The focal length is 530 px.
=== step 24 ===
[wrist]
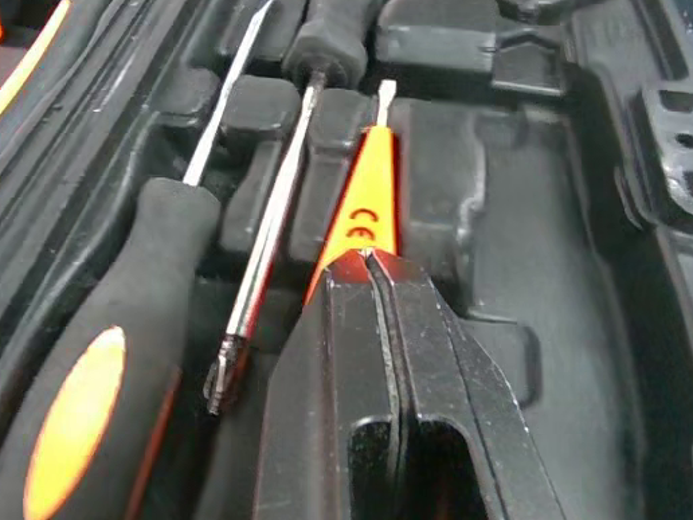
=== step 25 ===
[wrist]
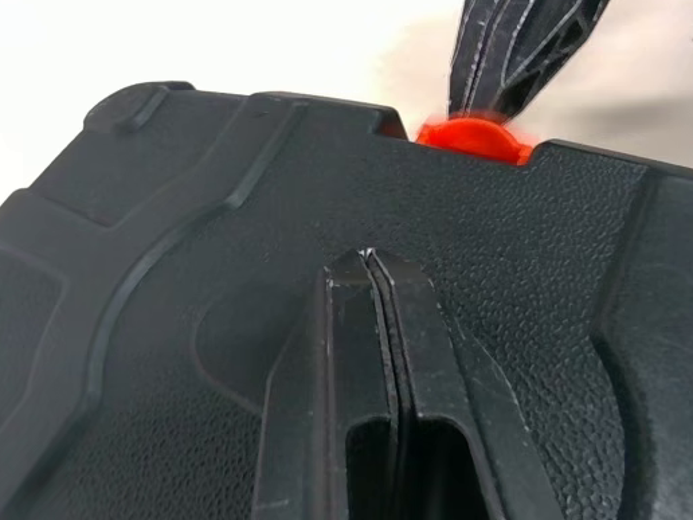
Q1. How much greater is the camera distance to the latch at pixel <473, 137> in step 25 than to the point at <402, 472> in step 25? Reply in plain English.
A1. From the camera, the latch at pixel <473, 137> in step 25 is more distant than the point at <402, 472> in step 25 by 67 mm.

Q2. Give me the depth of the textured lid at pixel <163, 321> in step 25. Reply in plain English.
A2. The camera sees the textured lid at pixel <163, 321> in step 25 at a depth of 116 mm.

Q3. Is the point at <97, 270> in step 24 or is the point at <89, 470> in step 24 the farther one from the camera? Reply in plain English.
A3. Between the point at <89, 470> in step 24 and the point at <97, 270> in step 24, the one that lies farther from the camera is the point at <97, 270> in step 24.

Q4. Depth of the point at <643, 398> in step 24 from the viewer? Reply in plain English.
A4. The camera is separated from the point at <643, 398> in step 24 by 109 mm.

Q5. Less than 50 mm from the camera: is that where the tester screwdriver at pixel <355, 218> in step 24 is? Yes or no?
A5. no

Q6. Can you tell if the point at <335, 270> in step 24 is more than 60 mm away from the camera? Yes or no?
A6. yes

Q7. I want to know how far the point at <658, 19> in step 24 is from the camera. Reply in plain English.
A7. The z-distance from the camera to the point at <658, 19> in step 24 is 154 mm.

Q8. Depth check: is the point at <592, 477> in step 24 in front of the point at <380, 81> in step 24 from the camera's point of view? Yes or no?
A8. yes

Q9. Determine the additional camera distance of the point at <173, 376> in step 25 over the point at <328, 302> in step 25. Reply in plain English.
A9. With the point at <328, 302> in step 25 set to zero depth, the point at <173, 376> in step 25 sits at 30 mm.

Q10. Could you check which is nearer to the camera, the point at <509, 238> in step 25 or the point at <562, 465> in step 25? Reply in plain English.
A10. The nearer to the camera, of the point at <509, 238> in step 25 and the point at <562, 465> in step 25, is the point at <562, 465> in step 25.

